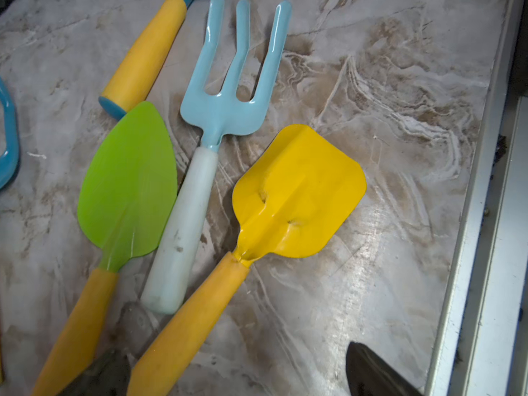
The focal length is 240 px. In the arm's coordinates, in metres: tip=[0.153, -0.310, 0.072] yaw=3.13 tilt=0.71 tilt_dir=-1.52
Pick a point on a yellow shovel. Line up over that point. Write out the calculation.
Yellow shovel: at (300, 190)
Going straight down, the gripper lands at: (243, 329)
Offset right in the image ≈ 0.036 m
Offset up in the image ≈ 0.077 m
Image right, in the arm's axes = (cos(yaw), sin(yaw)) = (cos(3.13), sin(3.13)) = (-1.000, 0.012)
Image up, in the arm's axes = (-sin(yaw), cos(yaw)) = (-0.012, -1.000)
Move = offset right · image right + offset up · image up = 0.036 · (-1.000, 0.012) + 0.077 · (-0.012, -1.000) = (-0.037, -0.077) m
Goal = tip + move = (0.153, -0.310) + (-0.037, -0.077) = (0.116, -0.387) m
Distance to move = √((-0.037)² + (-0.077)²) = 0.085 m
Already lined up (within 0.02 m)? 0.085 ≥ 0.02, so no
